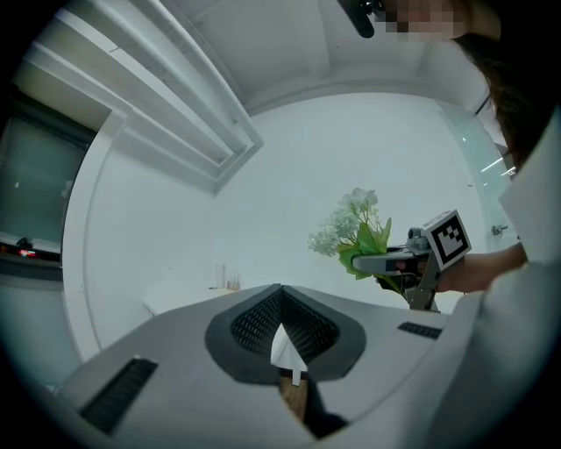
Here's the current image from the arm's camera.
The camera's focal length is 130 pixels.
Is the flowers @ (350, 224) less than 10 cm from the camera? no
